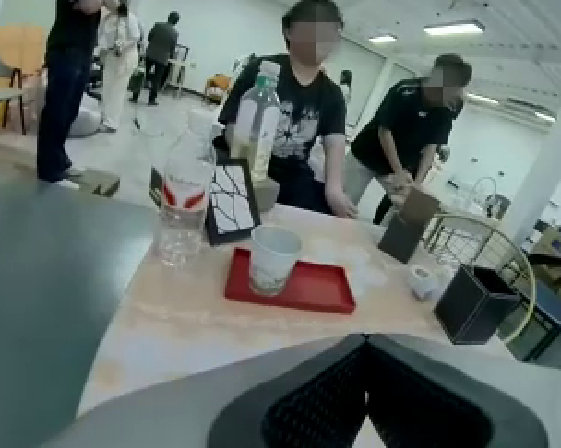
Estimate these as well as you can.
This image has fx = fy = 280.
The camera is separated from the point at x=521, y=98 by 10.6 ft.
The camera is separated from the point at x=229, y=15 by 14.5 ft.
The camera is separated from the cup at x=272, y=260 by 1.2 ft.
The camera is separated from the point at x=355, y=23 by 14.2 ft.
The camera is separated from the tray at x=307, y=286 by 1.5 ft.
The camera is separated from the point at x=512, y=34 by 7.2 ft.
The distance from the camera to the point at x=111, y=152 is 9.5 ft.
